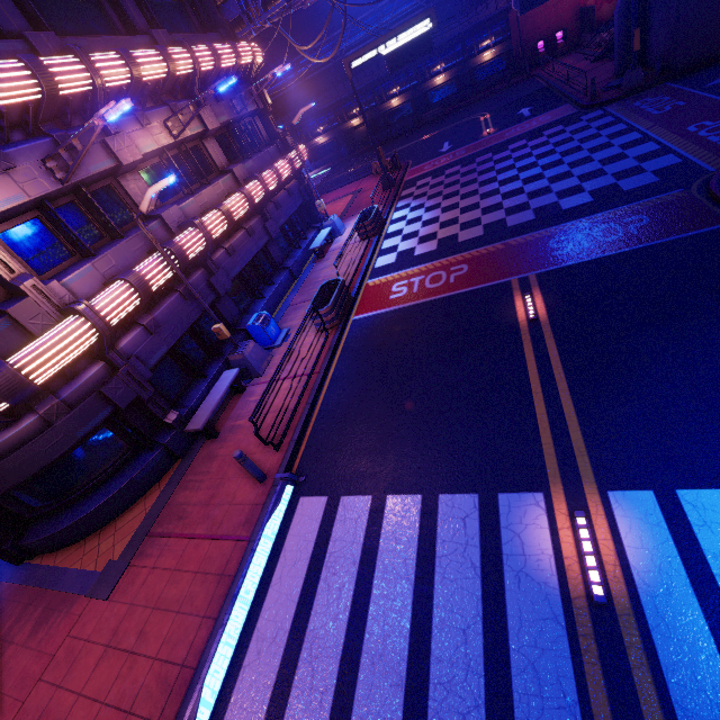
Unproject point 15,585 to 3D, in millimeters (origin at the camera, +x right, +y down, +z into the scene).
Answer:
(-9047, 5918, 9445)

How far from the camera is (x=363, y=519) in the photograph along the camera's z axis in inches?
273

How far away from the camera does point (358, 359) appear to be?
11.0 m

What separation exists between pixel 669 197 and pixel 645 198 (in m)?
0.62

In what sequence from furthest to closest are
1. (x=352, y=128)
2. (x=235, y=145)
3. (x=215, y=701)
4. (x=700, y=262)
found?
(x=352, y=128) > (x=235, y=145) > (x=700, y=262) > (x=215, y=701)

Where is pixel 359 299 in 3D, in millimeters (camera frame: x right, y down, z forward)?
(-22, -2343, 14016)

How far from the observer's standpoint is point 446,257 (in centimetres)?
1369

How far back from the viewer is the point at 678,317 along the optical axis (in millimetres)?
7391

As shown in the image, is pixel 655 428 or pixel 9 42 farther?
pixel 9 42

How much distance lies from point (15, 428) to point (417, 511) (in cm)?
910

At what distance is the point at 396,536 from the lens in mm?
6426

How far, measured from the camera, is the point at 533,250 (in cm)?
1152

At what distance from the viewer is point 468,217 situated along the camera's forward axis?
51.1ft

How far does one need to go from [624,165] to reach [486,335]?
9.90m

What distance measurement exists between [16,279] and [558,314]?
12.4 m

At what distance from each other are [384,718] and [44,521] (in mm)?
10131

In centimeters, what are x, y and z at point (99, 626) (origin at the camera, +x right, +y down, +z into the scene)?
(-534, 546, 738)

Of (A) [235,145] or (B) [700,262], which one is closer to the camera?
(B) [700,262]

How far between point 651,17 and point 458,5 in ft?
75.7

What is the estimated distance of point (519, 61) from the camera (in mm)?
36062

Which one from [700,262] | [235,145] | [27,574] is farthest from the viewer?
[235,145]

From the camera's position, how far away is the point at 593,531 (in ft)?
17.3

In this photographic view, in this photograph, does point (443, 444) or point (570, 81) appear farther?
point (570, 81)
